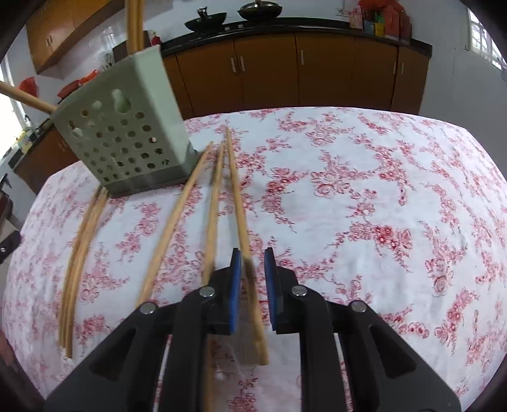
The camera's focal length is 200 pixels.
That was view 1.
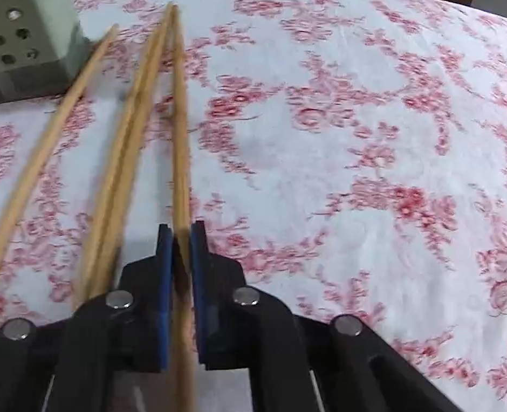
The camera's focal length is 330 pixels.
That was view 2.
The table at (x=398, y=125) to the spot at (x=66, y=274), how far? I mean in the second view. around 182 mm
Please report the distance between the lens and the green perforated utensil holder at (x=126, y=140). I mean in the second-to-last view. around 147 mm
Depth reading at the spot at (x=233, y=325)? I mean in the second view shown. around 81 mm
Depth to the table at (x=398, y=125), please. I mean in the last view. around 173 mm
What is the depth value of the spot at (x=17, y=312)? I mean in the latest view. around 105 mm
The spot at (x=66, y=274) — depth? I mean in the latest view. around 117 mm
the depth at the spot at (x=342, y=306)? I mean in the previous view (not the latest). around 70 mm
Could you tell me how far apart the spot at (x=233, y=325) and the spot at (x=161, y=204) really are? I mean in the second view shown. around 73 mm
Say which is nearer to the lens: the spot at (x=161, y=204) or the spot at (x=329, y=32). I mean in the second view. the spot at (x=161, y=204)
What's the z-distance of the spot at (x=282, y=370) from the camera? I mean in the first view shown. around 86 mm
